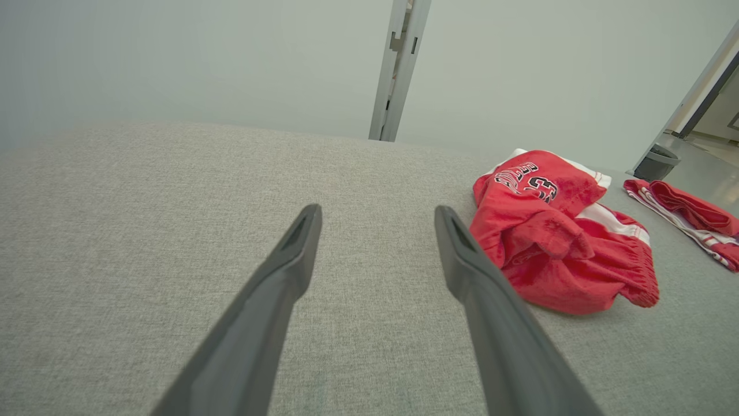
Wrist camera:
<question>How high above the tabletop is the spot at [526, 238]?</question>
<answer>About 63 millimetres.</answer>
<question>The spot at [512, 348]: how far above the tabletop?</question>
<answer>About 125 millimetres.</answer>
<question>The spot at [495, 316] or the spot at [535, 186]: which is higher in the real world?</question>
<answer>The spot at [495, 316].</answer>
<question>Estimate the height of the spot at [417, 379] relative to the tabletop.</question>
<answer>About 0 millimetres.</answer>
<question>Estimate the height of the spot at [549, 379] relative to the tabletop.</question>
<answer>About 127 millimetres.</answer>
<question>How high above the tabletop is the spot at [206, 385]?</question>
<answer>About 117 millimetres.</answer>
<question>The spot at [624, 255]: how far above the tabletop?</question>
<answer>About 44 millimetres.</answer>
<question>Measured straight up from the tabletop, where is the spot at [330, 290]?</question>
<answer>About 0 millimetres.</answer>
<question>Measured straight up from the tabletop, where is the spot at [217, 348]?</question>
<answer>About 117 millimetres.</answer>
